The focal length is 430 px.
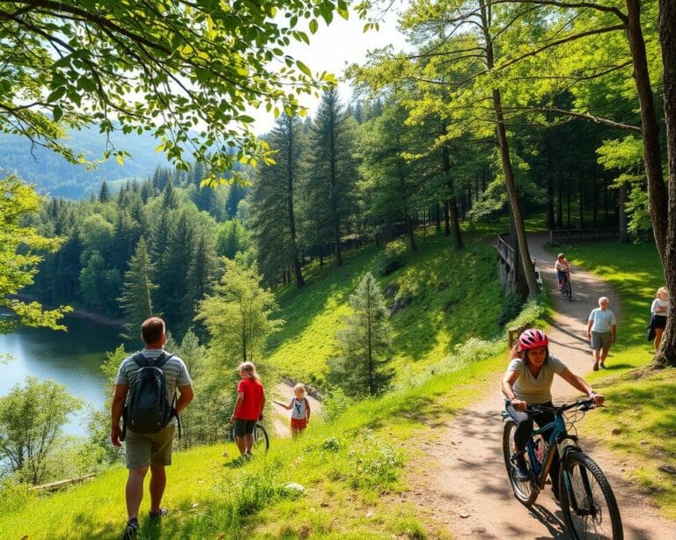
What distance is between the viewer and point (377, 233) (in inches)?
1656

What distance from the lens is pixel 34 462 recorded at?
2453 cm

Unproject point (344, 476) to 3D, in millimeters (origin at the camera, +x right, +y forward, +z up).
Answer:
(88, 5762, -2752)

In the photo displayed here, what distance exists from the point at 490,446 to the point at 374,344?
13127mm

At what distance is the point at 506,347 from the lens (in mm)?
13570

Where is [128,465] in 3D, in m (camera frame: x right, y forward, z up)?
(-2.22, 4.60, -2.08)

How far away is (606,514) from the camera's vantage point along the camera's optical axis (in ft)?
12.6

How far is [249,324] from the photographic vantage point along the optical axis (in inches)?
919

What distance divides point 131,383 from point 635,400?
791cm

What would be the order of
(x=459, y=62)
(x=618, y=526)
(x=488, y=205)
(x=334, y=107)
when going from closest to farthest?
(x=618, y=526), (x=459, y=62), (x=488, y=205), (x=334, y=107)

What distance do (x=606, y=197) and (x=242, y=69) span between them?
44.5 m

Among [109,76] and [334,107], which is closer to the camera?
[109,76]

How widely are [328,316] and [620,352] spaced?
2423 cm

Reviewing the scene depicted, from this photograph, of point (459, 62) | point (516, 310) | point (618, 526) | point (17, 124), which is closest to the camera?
point (618, 526)

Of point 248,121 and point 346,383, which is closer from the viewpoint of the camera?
point 248,121

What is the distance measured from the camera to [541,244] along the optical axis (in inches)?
1257

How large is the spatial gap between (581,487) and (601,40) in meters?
11.5

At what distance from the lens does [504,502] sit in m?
5.20

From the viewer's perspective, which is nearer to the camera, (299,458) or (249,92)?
(249,92)

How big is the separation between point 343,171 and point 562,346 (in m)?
34.3

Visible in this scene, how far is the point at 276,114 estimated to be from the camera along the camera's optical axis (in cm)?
508

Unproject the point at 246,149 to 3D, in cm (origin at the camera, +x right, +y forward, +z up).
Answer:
(-118, 555, 154)

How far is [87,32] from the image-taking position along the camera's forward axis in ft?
14.1
